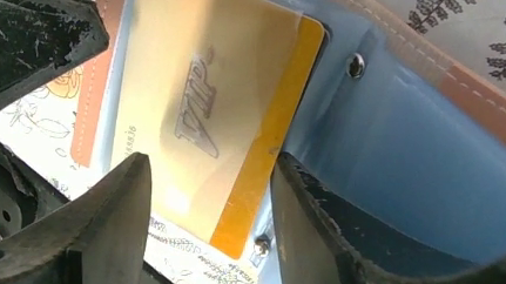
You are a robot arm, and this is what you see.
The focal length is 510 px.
> how far do the fingers have to go forward to get to the card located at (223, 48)
around 1.8 cm
> Is the card within 4 cm of the gripper's line of approach?
yes
